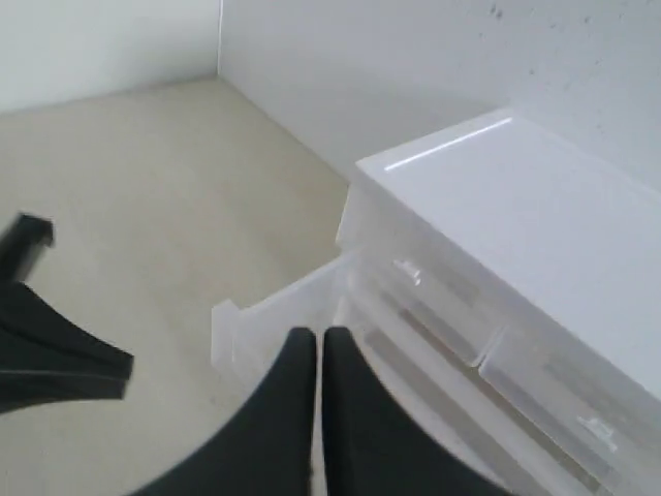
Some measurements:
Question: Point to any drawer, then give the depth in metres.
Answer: column 273, row 311, 0.449 m

